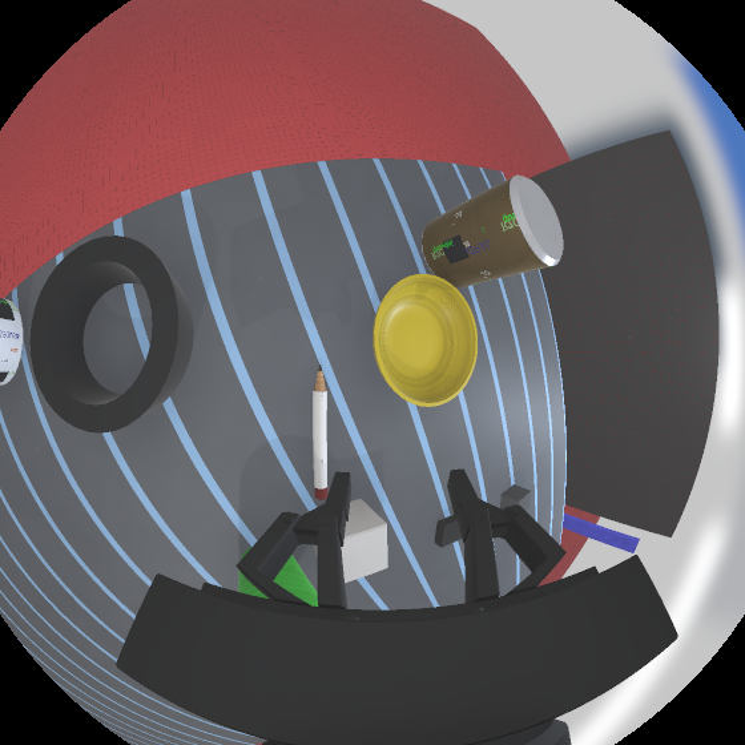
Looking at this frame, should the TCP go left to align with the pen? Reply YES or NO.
YES.
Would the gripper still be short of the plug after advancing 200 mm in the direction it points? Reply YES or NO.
NO.
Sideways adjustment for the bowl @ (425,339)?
Right: 30 mm.
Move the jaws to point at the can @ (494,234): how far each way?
Right: 70 mm and up: 115 mm.
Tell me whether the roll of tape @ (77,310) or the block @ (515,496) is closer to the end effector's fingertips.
The roll of tape.
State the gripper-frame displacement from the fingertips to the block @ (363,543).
Left: 19 mm, down: 85 mm and forward: 17 mm.
